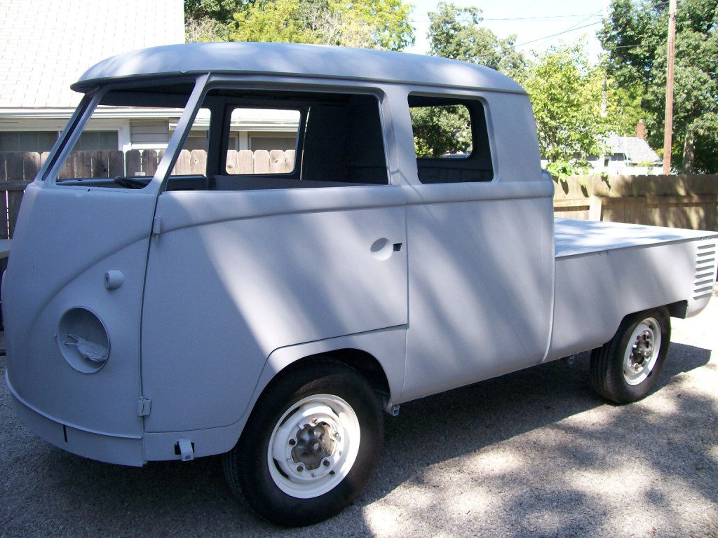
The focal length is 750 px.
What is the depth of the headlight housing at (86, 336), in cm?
251.8
